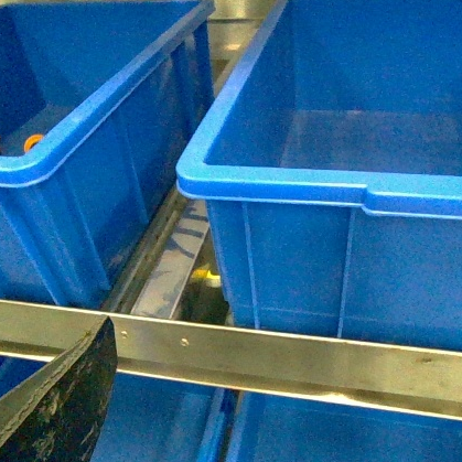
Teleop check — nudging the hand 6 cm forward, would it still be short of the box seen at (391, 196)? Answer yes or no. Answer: Yes
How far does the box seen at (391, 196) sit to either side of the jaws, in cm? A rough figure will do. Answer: right by 6
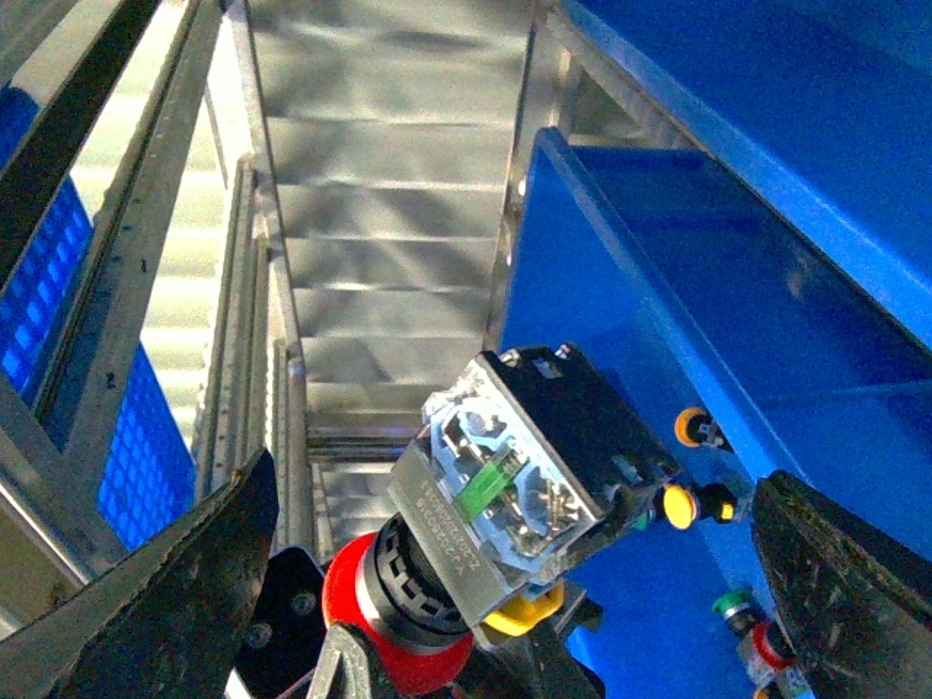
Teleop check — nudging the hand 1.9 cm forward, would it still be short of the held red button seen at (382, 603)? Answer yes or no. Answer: Yes
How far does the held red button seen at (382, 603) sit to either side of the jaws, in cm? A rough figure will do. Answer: left by 3
